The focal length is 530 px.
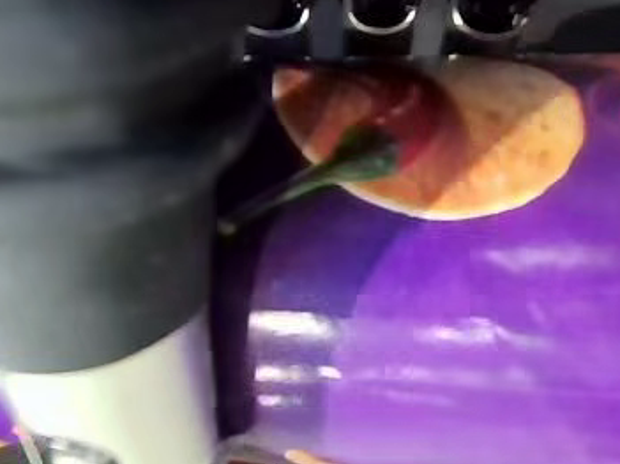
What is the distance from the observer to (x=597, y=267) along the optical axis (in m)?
0.079

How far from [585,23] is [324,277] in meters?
0.100

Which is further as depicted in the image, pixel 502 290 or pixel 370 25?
pixel 370 25

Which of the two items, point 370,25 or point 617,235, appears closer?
point 617,235

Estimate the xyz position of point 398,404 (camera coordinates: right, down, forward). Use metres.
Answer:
(0.014, 0.027, 0.085)

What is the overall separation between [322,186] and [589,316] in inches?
1.72

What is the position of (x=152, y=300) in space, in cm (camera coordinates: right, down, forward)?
(-1.9, 0.8, 6.3)

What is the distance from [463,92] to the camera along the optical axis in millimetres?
91

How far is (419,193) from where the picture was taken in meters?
0.085

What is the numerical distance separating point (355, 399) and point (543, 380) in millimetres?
28

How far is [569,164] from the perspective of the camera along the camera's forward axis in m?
0.083

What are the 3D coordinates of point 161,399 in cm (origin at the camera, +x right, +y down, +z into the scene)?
(-2.0, 2.3, 7.1)

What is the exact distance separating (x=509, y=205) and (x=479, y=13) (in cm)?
5.3

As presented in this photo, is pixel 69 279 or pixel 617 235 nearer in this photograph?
pixel 69 279

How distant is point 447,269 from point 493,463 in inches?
1.38

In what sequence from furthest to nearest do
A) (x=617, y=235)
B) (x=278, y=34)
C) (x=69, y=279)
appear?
(x=278, y=34) → (x=617, y=235) → (x=69, y=279)

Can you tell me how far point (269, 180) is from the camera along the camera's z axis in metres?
0.088

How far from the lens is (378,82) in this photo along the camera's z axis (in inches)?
3.68

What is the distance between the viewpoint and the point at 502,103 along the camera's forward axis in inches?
3.51

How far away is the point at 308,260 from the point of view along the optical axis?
84 mm

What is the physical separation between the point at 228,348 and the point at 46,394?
28 mm

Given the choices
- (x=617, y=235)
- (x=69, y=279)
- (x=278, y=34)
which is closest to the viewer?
(x=69, y=279)

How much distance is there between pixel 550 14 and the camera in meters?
0.134
